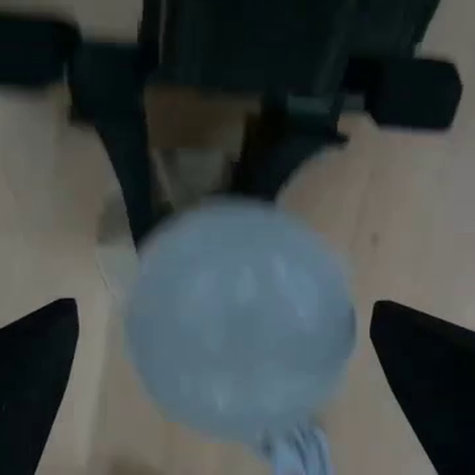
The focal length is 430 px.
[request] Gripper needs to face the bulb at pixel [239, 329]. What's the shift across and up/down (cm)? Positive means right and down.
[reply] +0.4, +0.5
